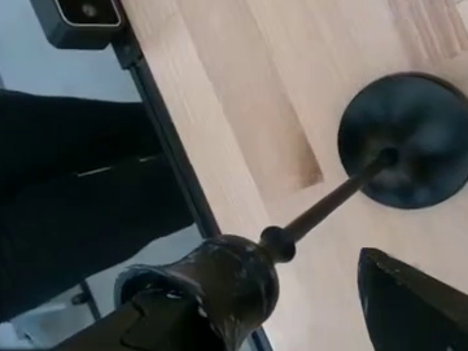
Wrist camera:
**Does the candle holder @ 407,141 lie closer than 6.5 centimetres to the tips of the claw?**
no

